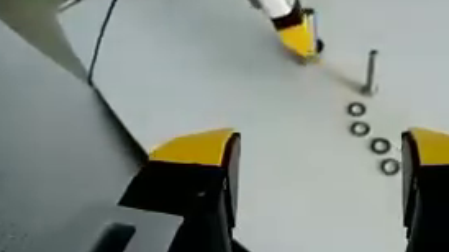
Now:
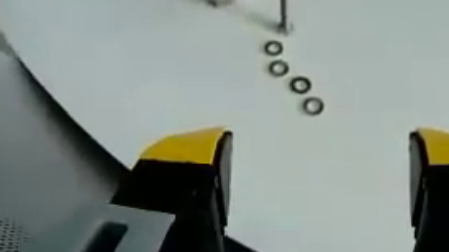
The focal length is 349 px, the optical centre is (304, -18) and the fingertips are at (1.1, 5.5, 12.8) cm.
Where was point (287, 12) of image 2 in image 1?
[373, 75]
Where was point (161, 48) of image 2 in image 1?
[246, 100]
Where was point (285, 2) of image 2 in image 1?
[373, 66]
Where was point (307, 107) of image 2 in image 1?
[384, 168]
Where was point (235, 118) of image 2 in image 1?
[309, 172]
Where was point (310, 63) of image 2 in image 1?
[390, 124]
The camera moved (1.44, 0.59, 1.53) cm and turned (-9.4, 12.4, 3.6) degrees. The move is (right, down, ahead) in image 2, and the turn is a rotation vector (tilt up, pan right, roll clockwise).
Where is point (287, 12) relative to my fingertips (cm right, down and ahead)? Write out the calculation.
In image 1: (373, 75)
Lens distortion: too large to triangulate
Depth ≈ 33.9 cm
Right of the camera = (x - centre x) * depth / focal length = (287 - 304) * 33.9 / 349 = -1.7 cm
Down from the camera = (y - centre y) * depth / focal length = (12 - (-18)) * 33.9 / 349 = 2.9 cm
From the fingertips = (right, down, depth) - fingertips = (-1.7, 2.9, 33.9) - (1.1, 5.5, 12.8) = (-2.8, -2.6, 21.1) cm
Would the fingertips close on that exact spot? no
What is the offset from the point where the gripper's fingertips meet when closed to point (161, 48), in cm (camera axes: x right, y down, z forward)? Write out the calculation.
In image 1: (246, 100)
Lens distortion: too large to triangulate
Depth ≈ 33.3 cm
Right of the camera ≈ -14.8 cm
Down from the camera ≈ 6.8 cm
From the fingertips = (right, down, depth) - fingertips = (-14.8, 6.8, 33.3) - (1.1, 5.5, 12.8) = (-15.9, 1.3, 20.5) cm
Would the fingertips close on that exact spot? no
